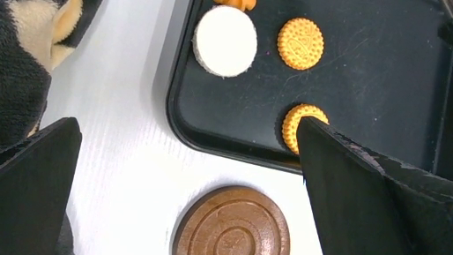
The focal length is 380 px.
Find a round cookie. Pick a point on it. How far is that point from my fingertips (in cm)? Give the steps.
Where the fingertips would meet: at (187, 124), depth: about 14.9 cm
Round cookie: at (300, 36), depth: about 35.5 cm
Forward = object depth - fingertip depth = 35.5 - 14.9 = 20.6 cm
Right of the fingertips: about 10.2 cm
Down from the fingertips: about -5.6 cm
Straight-line distance = sqrt(forward^2 + right^2 + down^2) = sqrt(20.6^2 + 10.2^2 + (-5.6)^2) = 23.7 cm
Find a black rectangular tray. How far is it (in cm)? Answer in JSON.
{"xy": [390, 85], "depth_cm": 40.7}
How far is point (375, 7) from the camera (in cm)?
40.4
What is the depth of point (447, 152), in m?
0.419
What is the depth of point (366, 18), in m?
0.399
